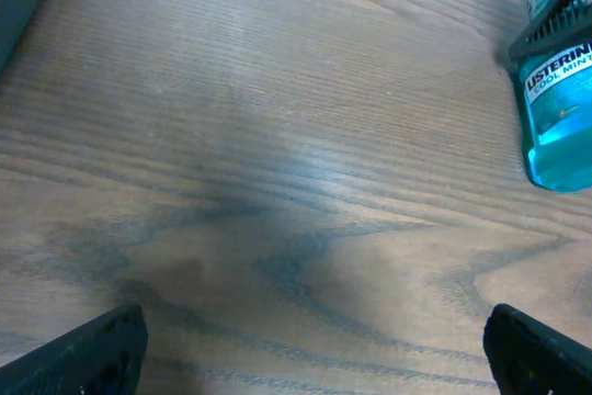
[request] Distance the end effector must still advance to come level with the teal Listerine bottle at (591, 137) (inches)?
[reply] ~5.9in
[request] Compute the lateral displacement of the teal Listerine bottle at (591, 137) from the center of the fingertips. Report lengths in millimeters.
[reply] 180mm to the right
